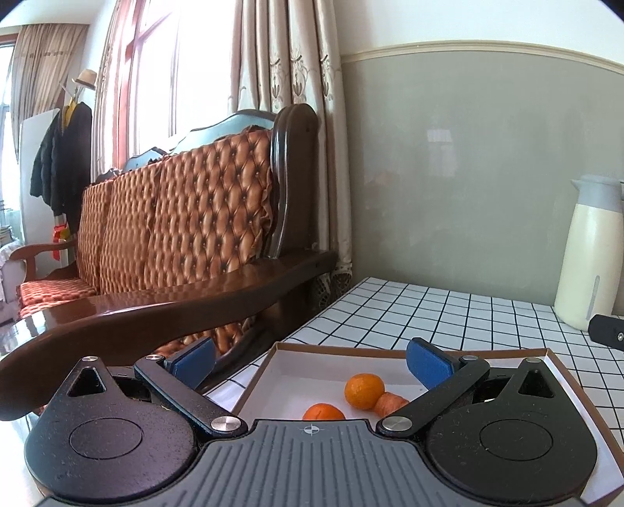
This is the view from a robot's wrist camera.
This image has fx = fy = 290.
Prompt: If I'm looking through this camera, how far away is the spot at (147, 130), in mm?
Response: About 1319 millimeters.

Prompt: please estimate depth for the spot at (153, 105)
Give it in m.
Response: 1.247 meters, roughly.

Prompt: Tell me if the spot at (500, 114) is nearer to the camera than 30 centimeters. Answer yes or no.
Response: No

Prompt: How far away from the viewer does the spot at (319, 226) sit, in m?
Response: Somewhere near 0.683 meters.

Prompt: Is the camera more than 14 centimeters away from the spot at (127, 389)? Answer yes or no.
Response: No

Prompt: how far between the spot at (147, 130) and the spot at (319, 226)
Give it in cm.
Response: Roughly 132.7 centimeters in a straight line.

